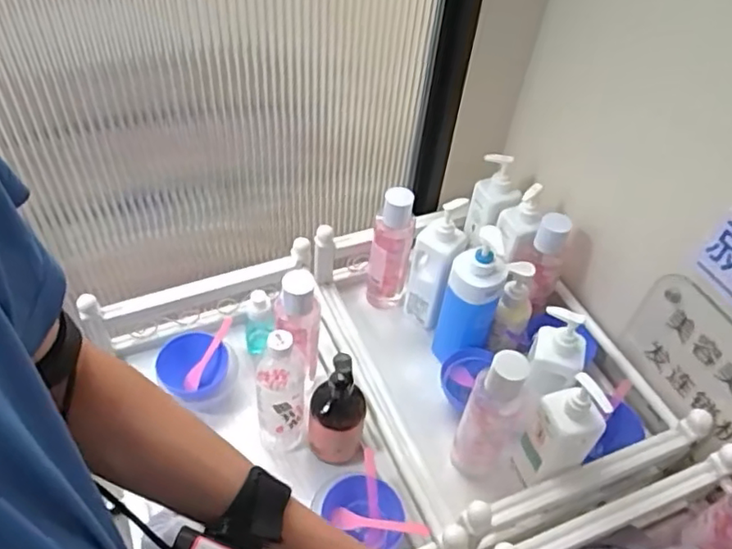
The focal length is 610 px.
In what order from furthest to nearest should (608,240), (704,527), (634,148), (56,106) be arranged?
(56,106) > (608,240) > (634,148) > (704,527)

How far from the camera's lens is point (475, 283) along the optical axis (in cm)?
81.0

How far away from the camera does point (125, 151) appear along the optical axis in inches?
68.71

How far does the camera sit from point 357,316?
0.984 metres

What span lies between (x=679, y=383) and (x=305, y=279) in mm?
492

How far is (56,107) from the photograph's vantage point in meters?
1.700

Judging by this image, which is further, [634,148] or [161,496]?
[634,148]

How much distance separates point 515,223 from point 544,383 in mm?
254

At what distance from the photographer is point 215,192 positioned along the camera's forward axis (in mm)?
1642

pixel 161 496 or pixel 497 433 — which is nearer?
pixel 161 496

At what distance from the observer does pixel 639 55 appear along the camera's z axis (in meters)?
0.714

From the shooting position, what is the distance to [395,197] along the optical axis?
33.83 inches

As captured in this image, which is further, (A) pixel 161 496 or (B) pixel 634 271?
(B) pixel 634 271

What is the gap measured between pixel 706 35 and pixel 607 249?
0.363 metres

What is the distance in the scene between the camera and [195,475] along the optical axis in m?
0.430

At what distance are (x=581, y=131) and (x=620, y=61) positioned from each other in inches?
5.60

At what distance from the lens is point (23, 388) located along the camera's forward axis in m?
0.289

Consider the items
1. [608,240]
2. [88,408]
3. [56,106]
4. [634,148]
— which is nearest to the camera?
[88,408]

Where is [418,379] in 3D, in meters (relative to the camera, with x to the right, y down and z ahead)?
(0.078, 0.158, 0.919)

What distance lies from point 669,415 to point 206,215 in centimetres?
122.8

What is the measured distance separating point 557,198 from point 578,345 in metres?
0.303

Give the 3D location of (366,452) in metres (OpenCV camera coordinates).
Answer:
(0.000, 0.233, 0.794)

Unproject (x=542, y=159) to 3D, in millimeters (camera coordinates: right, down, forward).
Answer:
(268, -176, 948)
